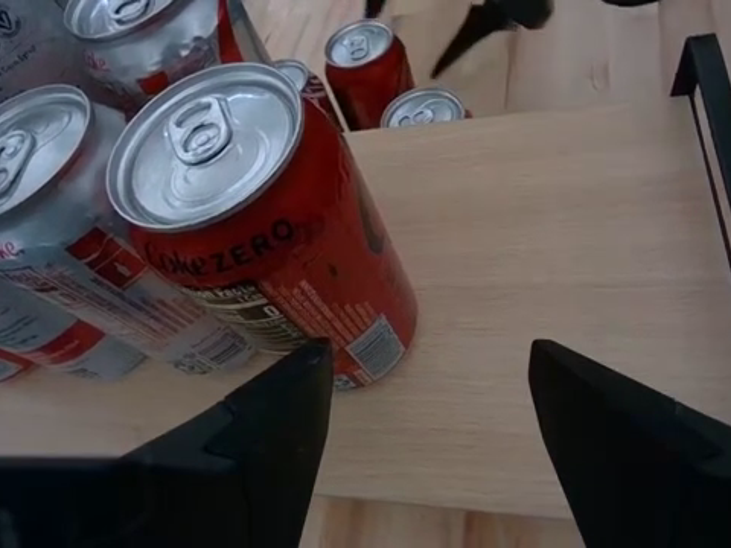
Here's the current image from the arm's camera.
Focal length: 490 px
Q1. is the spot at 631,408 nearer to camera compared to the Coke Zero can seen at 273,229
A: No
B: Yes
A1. B: Yes

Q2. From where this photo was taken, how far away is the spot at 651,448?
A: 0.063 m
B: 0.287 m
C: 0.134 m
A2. A: 0.063 m

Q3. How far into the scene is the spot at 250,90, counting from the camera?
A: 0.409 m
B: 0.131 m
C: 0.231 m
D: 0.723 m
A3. B: 0.131 m

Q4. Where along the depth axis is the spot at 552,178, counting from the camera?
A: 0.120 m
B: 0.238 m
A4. B: 0.238 m

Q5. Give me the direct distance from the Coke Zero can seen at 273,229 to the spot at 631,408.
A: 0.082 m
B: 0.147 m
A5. A: 0.082 m

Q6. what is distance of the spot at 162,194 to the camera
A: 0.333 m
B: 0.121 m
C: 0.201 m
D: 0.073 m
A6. B: 0.121 m

